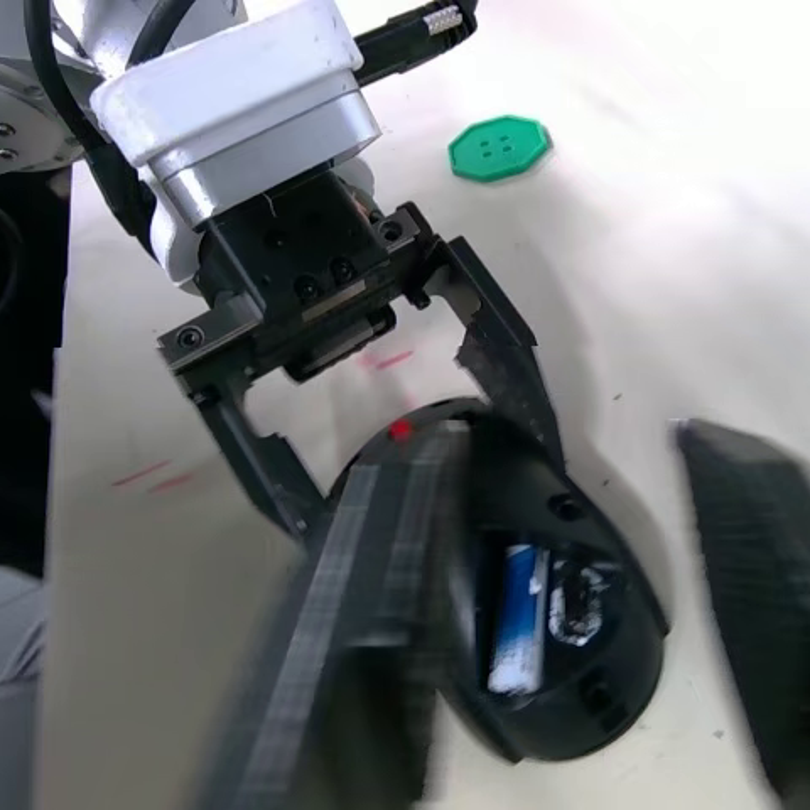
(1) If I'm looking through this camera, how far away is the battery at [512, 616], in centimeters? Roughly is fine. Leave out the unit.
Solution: 16
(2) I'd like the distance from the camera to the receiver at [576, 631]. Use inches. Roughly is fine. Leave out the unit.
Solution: 6
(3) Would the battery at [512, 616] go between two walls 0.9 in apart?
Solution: Yes
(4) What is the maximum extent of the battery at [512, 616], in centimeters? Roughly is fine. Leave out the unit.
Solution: 3
